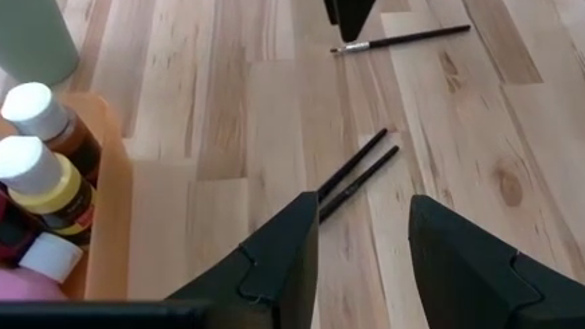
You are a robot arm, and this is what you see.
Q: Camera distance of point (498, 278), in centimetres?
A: 6.3
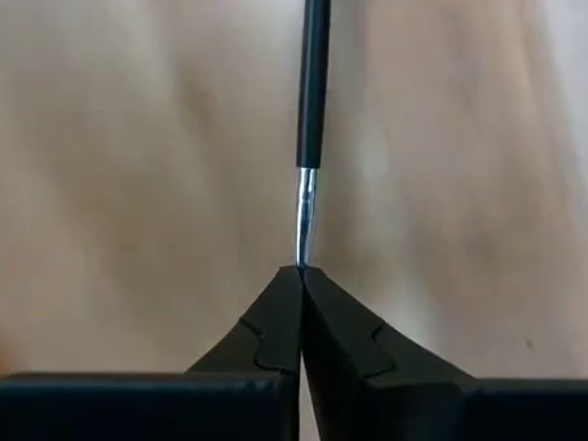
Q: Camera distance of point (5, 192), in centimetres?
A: 10.8
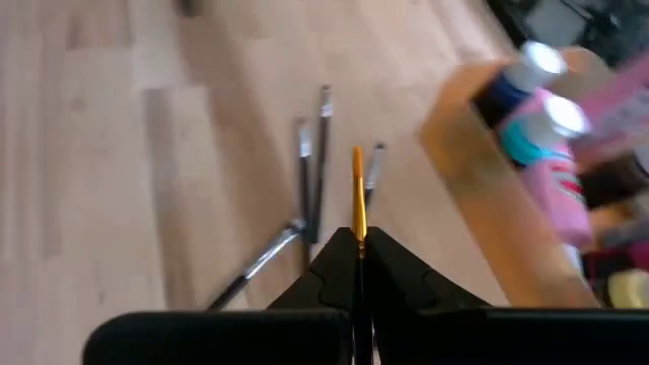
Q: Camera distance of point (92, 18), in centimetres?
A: 24.9
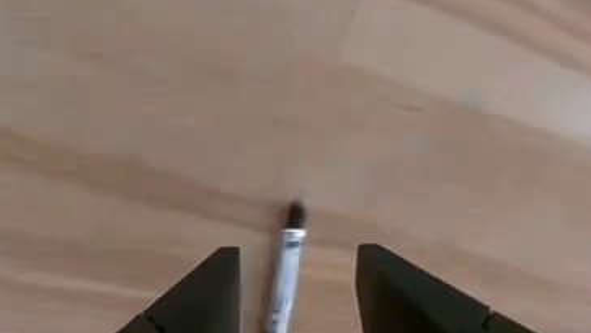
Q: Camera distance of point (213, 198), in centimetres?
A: 12.7
